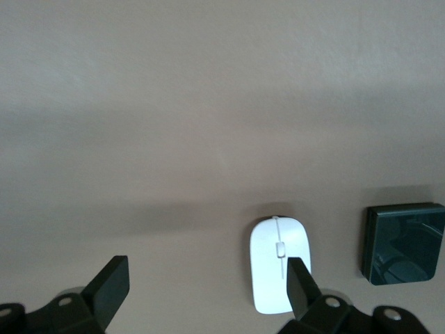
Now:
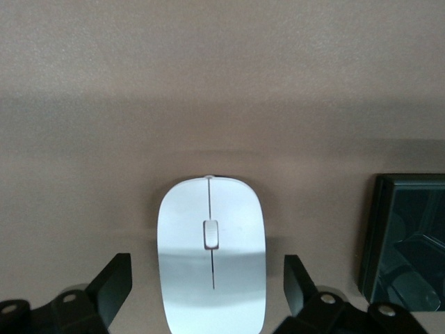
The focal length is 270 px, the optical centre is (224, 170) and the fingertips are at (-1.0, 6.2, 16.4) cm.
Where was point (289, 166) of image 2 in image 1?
[318, 207]
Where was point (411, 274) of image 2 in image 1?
[404, 262]
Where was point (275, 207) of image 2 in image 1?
[312, 230]
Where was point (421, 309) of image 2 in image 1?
[414, 281]
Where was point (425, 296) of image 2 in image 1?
[417, 274]
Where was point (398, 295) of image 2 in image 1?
[394, 275]
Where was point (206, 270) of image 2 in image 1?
[278, 269]
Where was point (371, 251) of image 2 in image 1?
[367, 252]
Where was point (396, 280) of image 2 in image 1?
[391, 267]
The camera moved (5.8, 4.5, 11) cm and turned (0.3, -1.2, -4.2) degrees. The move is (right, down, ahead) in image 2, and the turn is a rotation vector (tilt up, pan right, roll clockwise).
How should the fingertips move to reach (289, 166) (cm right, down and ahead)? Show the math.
In image 1: (318, 207)
Lens distortion: small
Without the rotation = (318, 207) rotated by (-0.3, 1.2, 4.2) degrees = (321, 216)
Parallax in y = 216 - 166 = 50 px
Pixels from centre = 216 - 170 = 46 px
Depth = (focal length * move down - pixels from centre * move ahead) / parallax = (270 * 4.5 - 46 * 11) / 50 = (1215 - 506) / 50 = 709 / 50 = 14.2 cm
Right of the camera = (x - centre x) * depth / focal length = (289 - 224) * 14.2 / 270 = 3.4 cm
Down from the camera = (y - centre y) * depth / focal length = (166 - 170) * 14.2 / 270 = -0.2 cm
From the fingertips = (right, down, depth) - fingertips = (3.4, -0.2, 14.2) - (-1.0, 6.2, 16.4) = (4.4, -6.4, -2.2) cm
If I closed now, would that point be between the fingertips? no
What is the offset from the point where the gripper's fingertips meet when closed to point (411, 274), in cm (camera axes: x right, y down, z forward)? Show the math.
In image 1: (404, 262)
Lens distortion: small
Without the rotation = (404, 262) rotated by (-0.3, 1.2, 4.2) degrees = (405, 278)
Parallax in x = 405 - 411 = -6 px, too small to triangulate
Depth by eye ≈ 15.2 cm
Right of the camera ≈ 10.7 cm
Down from the camera ≈ 5.9 cm
From the fingertips = (right, down, depth) - fingertips = (10.7, 5.9, 15.2) - (-1.0, 6.2, 16.4) = (11.7, -0.3, -1.2) cm
If I closed now, would that point be between the fingertips? no
